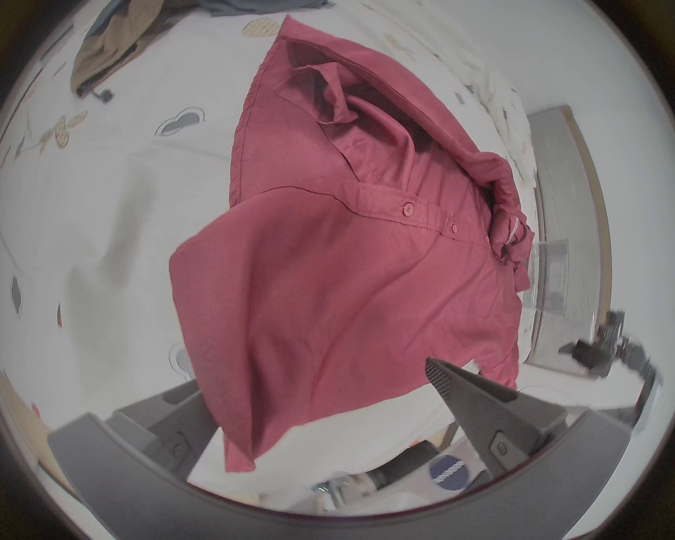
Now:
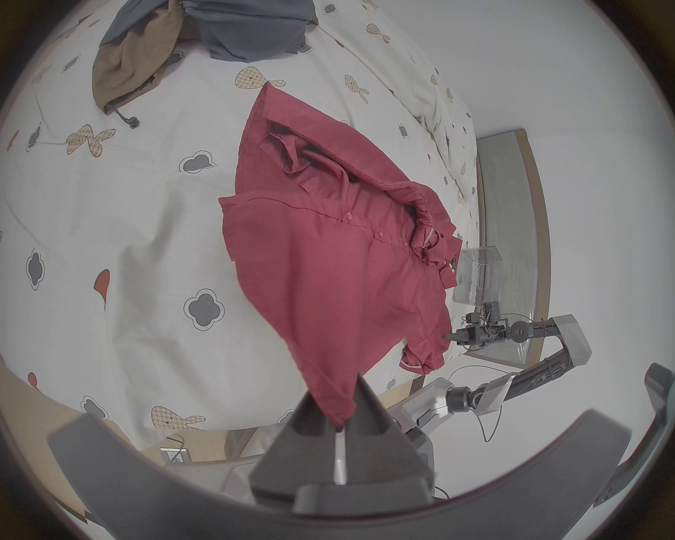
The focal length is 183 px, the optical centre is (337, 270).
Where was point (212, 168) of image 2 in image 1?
[200, 124]
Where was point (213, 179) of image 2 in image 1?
[200, 141]
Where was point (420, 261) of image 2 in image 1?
[499, 262]
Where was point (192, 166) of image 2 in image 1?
[172, 128]
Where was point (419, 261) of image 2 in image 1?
[497, 261]
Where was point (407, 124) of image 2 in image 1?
[461, 91]
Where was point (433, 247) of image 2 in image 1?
[519, 242]
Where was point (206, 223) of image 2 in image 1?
[191, 215]
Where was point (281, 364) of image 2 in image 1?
[326, 425]
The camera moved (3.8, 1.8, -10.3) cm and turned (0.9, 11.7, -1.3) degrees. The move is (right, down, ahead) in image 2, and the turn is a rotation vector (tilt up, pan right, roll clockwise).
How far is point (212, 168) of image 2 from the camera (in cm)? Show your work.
Same point in image 1: (200, 124)
Lens distortion: too large to triangulate
Estimated depth ~ 17.6 cm
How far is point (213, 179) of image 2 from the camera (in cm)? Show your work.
Same point in image 1: (200, 141)
Lens distortion: too large to triangulate
Estimated depth ~ 17.8 cm
